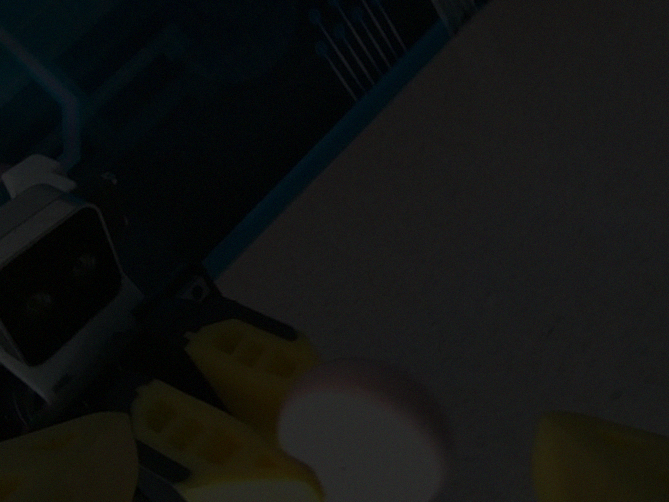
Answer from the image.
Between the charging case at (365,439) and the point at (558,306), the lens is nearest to the charging case at (365,439).
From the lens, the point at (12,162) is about 620 millimeters away.
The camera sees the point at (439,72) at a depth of 732 millimeters.
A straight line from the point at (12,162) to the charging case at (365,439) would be 618 millimeters long.
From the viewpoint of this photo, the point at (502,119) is 596 millimeters away.
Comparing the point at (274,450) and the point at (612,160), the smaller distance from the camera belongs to the point at (274,450).
